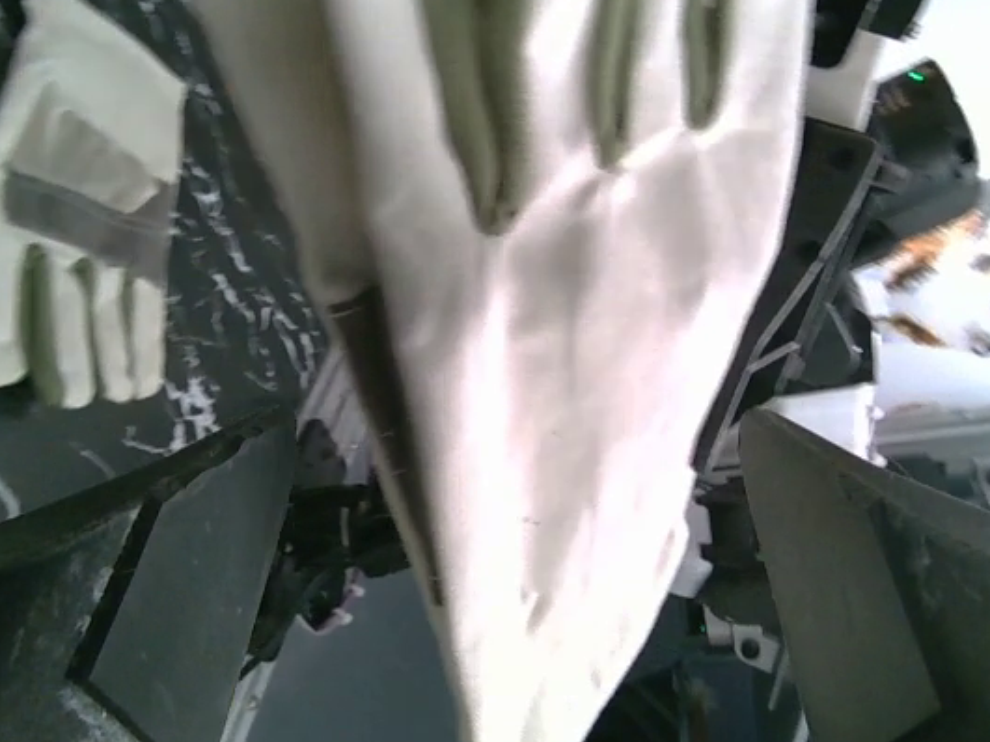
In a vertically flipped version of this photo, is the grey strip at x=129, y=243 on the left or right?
left
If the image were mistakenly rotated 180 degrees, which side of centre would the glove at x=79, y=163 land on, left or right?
right
